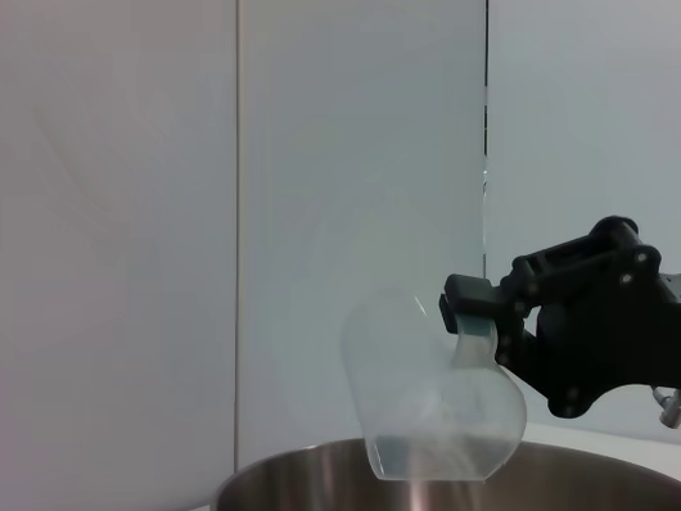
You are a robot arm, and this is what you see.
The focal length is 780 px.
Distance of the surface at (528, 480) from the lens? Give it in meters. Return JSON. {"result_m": 0.427}
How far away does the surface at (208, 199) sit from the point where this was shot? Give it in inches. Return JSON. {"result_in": 25.0}
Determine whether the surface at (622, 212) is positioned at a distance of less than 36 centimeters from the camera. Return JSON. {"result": false}
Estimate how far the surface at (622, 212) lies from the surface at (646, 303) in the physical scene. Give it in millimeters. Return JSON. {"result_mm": 560}
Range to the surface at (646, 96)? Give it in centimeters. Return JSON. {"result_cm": 83.5}
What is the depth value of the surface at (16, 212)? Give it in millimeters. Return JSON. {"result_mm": 515}
